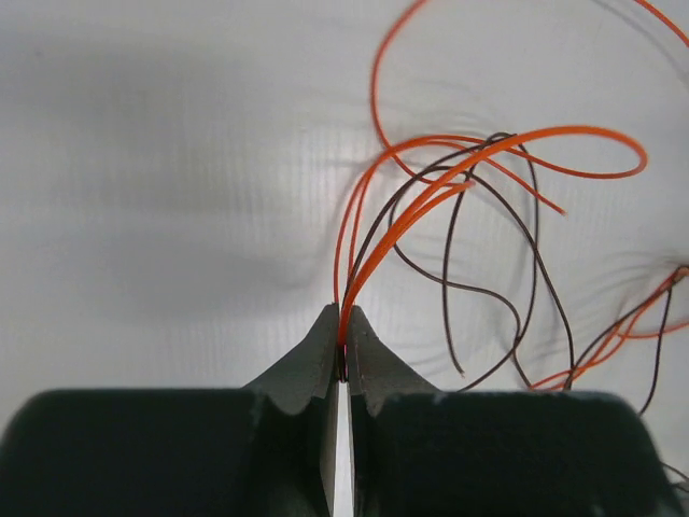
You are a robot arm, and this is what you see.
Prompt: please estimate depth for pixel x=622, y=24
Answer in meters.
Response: 0.20

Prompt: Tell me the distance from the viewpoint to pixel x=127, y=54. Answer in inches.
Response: 6

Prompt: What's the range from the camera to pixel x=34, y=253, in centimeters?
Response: 16

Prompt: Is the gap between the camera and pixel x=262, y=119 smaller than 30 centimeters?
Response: Yes

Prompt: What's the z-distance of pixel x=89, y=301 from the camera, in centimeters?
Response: 17

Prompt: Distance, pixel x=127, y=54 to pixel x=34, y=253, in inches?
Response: 3

